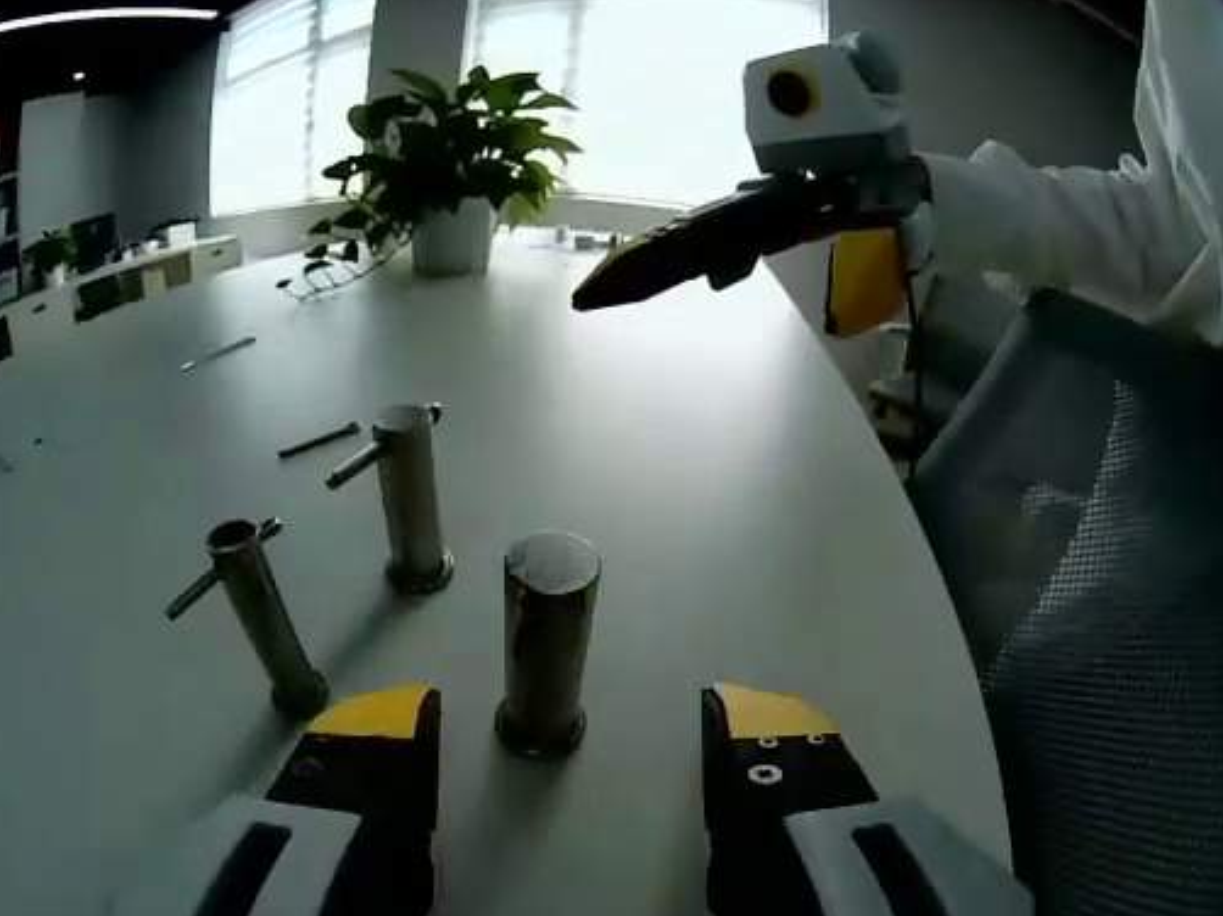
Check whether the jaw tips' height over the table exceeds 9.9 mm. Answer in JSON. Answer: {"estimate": true}
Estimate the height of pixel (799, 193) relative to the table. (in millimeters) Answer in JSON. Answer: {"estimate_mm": 150}
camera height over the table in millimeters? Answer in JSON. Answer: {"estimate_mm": 132}
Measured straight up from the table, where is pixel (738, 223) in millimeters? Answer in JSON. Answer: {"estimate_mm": 130}
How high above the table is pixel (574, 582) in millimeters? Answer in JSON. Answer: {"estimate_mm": 65}
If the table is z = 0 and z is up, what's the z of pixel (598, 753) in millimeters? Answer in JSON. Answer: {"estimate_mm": 0}
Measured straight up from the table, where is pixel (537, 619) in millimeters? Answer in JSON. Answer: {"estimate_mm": 57}
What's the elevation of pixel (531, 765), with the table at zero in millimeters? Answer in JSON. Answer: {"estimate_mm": 0}
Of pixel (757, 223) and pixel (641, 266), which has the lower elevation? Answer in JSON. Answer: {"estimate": "pixel (641, 266)"}
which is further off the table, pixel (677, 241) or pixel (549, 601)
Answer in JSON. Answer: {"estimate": "pixel (677, 241)"}
